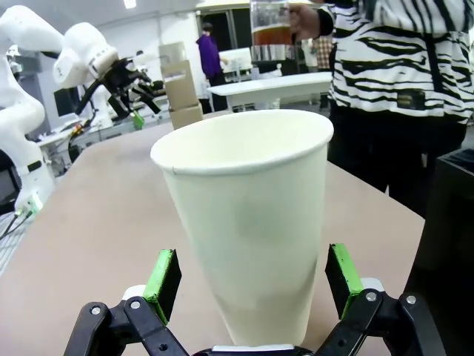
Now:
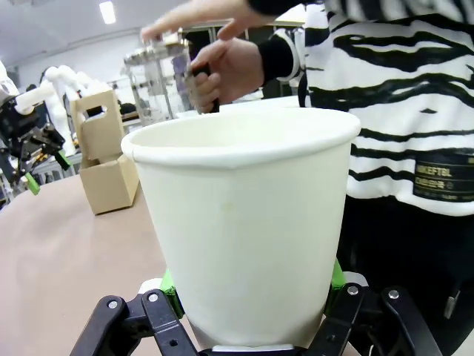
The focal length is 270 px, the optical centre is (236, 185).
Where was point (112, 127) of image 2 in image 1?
[188, 86]
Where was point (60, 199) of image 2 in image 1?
[137, 142]
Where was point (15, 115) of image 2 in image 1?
[126, 71]
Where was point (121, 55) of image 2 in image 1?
[142, 37]
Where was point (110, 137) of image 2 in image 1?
[186, 93]
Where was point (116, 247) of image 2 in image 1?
hidden
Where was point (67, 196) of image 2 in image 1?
[142, 141]
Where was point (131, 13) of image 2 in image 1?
out of view
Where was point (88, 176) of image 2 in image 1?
[177, 116]
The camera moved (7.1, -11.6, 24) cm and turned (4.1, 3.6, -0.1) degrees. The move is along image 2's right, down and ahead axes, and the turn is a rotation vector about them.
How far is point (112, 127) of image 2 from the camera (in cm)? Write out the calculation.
Match in image 1: (188, 86)
Lens distortion: too large to triangulate
Depth ≈ 50.9 cm
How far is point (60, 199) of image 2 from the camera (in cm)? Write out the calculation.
Match in image 1: (137, 142)
Lens distortion: too large to triangulate
Depth ≈ 58.4 cm
